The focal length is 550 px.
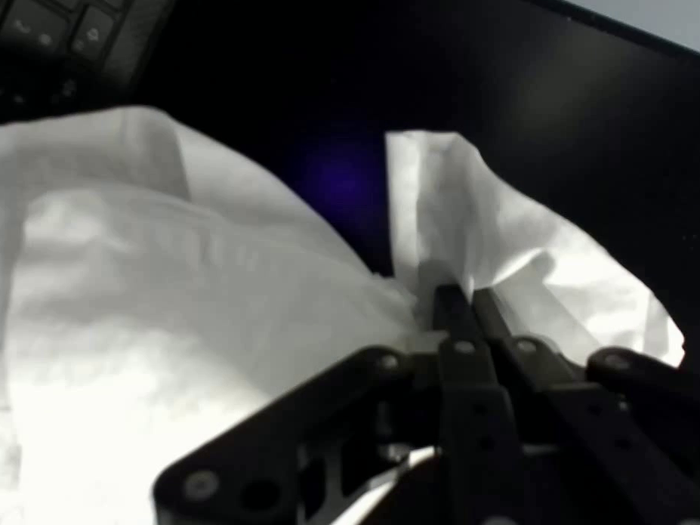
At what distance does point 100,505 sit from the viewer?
162 mm

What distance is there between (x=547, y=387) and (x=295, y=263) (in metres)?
0.091

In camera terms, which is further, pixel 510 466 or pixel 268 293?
pixel 268 293

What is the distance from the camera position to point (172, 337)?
162 millimetres

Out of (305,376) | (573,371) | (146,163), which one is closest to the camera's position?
(573,371)

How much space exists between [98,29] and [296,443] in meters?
0.161

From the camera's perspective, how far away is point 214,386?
16.0 cm

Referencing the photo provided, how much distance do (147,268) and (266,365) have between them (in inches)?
1.83

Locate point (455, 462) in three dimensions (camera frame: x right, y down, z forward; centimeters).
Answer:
(1.6, 3.0, 8.3)

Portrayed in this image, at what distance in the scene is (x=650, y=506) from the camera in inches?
2.87

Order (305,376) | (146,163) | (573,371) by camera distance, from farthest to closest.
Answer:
(146,163)
(305,376)
(573,371)

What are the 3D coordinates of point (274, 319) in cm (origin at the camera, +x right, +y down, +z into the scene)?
(-2.3, 1.7, 16.8)

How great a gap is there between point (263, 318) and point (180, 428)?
0.039m

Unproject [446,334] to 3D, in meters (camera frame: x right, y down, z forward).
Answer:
(0.024, 0.018, 0.138)

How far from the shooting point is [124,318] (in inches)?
6.38

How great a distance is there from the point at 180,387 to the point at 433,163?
0.100 metres

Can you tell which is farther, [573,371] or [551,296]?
[551,296]

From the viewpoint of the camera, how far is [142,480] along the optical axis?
160 mm

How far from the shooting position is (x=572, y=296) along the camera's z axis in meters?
0.164

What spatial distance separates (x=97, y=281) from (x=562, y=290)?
0.137 m

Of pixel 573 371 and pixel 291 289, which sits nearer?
pixel 573 371

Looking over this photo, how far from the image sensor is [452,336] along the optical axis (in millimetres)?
134

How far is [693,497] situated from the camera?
0.074 m
